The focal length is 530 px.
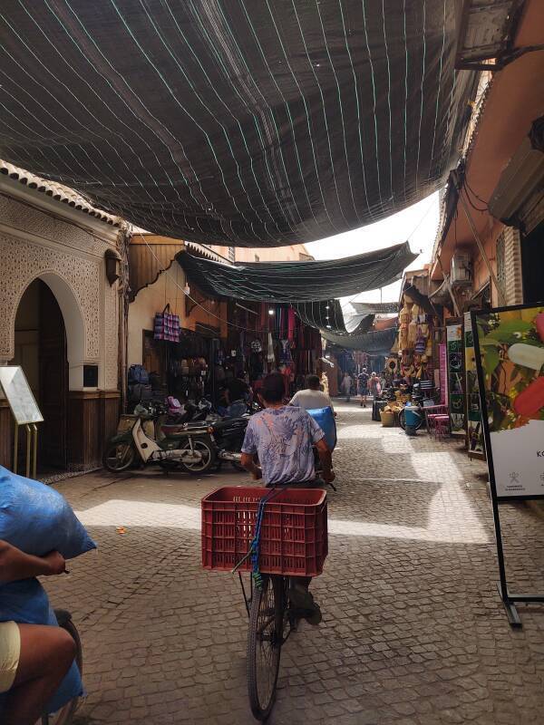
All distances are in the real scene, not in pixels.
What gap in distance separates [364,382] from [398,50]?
28.8 meters

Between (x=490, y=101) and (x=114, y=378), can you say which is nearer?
(x=490, y=101)

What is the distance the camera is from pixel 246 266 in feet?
33.2

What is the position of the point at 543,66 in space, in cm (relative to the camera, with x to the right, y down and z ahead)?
(207, -226, 406)

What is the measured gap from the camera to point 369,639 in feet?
10.1

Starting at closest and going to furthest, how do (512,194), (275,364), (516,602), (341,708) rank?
(341,708) < (516,602) < (512,194) < (275,364)

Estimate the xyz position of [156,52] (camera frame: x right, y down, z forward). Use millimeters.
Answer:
(-623, -1672, 2861)

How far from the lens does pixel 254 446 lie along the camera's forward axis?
10.2 ft

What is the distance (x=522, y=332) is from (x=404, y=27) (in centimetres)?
189

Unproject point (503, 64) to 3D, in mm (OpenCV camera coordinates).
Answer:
(1507, -1937, 3455)

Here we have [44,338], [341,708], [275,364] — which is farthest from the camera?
[275,364]

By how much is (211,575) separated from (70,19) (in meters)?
3.71

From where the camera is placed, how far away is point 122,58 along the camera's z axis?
2.91m

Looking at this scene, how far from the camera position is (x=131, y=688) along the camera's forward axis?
2611 mm

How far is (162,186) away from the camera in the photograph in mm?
4445

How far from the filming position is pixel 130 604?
11.9 ft

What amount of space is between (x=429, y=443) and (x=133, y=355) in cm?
642

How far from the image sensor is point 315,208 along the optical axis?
4980 millimetres

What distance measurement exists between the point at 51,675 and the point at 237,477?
679cm

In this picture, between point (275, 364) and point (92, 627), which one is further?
point (275, 364)

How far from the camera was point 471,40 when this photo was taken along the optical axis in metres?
3.06

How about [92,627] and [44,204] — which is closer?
[92,627]

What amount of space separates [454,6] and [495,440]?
98.9 inches
